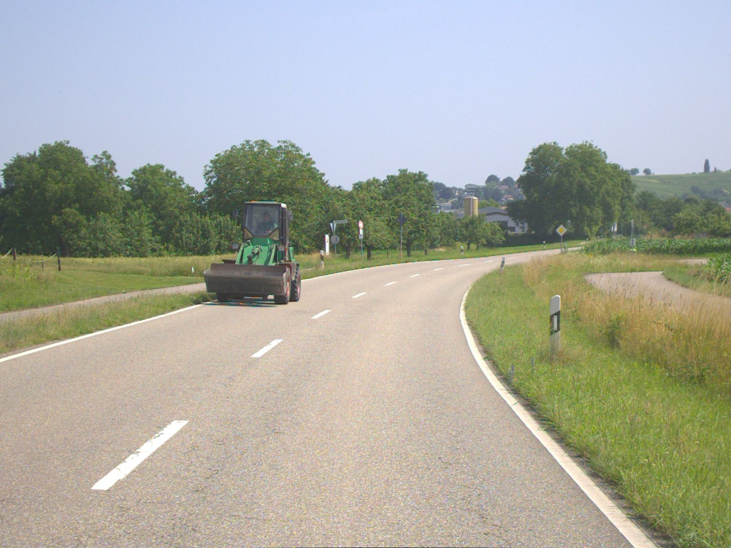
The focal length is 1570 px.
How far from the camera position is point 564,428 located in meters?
13.8

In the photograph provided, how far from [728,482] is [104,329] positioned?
17.7 m

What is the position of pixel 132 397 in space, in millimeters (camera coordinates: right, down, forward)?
(-2361, 1248, 15865)

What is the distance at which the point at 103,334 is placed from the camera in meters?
25.3

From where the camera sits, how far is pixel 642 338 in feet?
71.8

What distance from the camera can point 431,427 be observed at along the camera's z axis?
14.0 metres

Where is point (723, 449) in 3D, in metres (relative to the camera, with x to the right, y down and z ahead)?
(2.59, 1.26, 11.30)

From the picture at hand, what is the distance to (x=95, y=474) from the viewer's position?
10643mm

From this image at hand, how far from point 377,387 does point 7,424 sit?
17.9 feet

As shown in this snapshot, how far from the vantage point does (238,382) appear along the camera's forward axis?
18.0 meters

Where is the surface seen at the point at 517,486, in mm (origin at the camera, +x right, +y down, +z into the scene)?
(1027, 1429, 10575)

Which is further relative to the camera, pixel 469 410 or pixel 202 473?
pixel 469 410

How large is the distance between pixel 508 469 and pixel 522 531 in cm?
254

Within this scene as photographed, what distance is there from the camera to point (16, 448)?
11.9 metres

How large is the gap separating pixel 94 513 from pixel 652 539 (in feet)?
10.5

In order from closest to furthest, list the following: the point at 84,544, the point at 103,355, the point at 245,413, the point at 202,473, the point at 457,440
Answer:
the point at 84,544 < the point at 202,473 < the point at 457,440 < the point at 245,413 < the point at 103,355

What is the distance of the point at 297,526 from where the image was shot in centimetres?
885

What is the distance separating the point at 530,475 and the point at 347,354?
38.8ft

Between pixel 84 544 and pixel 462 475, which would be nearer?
pixel 84 544

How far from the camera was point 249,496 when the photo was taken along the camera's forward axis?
32.2ft

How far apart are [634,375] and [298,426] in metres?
5.64

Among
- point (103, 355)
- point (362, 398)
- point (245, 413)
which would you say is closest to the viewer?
point (245, 413)

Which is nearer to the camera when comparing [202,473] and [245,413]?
[202,473]
